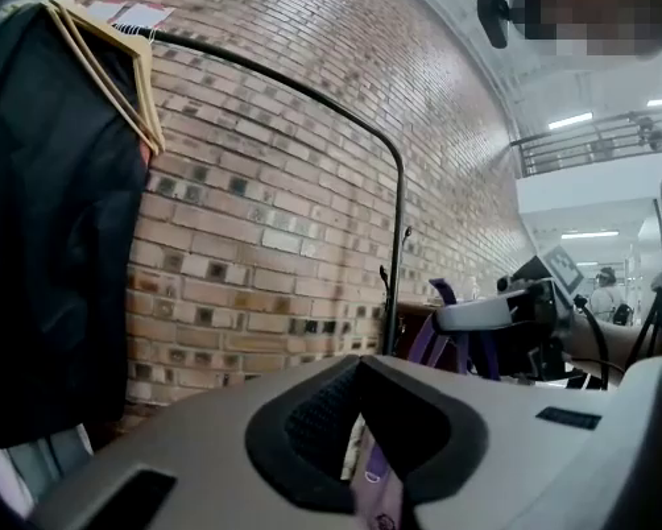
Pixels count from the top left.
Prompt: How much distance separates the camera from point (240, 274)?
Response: Approximately 55.4 cm

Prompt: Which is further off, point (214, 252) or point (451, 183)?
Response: Point (451, 183)

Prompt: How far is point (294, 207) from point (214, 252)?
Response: Approximately 27.4 cm

